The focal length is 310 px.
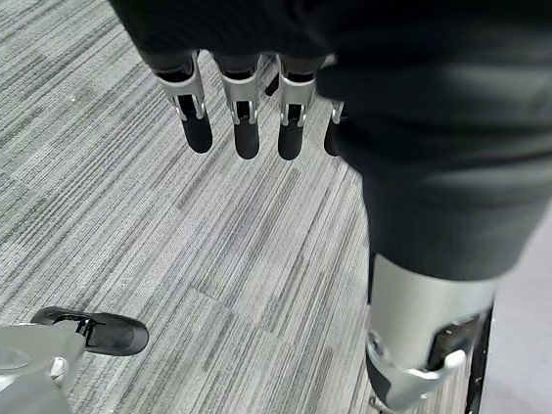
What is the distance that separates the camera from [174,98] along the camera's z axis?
0.459 feet

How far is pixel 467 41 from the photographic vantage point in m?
0.044

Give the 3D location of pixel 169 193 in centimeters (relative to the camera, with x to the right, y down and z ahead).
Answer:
(-23.3, -2.9, 66.4)

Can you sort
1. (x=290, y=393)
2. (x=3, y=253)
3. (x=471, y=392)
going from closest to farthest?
(x=3, y=253), (x=290, y=393), (x=471, y=392)

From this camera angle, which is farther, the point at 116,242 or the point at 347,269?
the point at 347,269

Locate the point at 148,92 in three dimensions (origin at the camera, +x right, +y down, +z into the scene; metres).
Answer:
(-0.291, -0.258, 0.707)

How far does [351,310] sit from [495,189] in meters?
0.824

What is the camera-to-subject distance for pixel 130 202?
62.3cm

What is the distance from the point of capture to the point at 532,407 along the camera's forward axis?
82.0 centimetres

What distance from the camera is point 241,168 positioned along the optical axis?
767 millimetres

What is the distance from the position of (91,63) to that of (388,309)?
0.796 m

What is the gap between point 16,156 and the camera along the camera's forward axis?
558 mm

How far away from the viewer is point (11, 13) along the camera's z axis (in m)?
0.621

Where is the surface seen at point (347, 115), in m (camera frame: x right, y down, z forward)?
(0.015, -0.020, 0.066)

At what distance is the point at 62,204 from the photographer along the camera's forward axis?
568 mm

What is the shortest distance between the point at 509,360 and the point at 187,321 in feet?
3.366

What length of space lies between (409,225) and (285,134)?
125 millimetres

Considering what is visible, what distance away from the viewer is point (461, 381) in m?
0.933

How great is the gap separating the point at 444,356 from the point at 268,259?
66.5cm

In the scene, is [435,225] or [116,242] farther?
[116,242]

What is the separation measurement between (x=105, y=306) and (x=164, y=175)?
11.22 inches

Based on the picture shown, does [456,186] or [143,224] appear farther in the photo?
[143,224]

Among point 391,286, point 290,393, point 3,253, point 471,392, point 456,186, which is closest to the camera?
point 456,186
